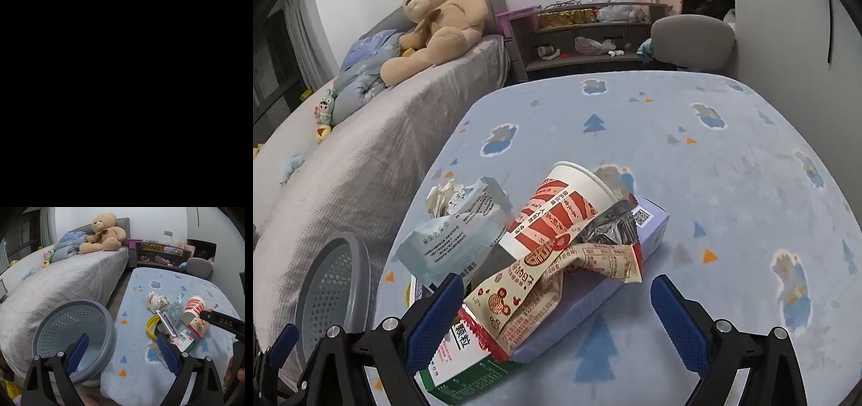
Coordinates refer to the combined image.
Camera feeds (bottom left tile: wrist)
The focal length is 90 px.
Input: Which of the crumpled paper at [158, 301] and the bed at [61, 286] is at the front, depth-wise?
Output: crumpled paper
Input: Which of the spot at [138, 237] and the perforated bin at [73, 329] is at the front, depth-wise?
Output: perforated bin at [73, 329]
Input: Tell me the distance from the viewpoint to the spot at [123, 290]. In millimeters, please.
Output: 1179
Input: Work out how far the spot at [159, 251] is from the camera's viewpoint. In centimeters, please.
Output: 129.1
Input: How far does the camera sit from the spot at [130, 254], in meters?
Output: 1.375
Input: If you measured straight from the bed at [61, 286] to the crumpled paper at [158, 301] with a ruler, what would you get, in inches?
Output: 15.7
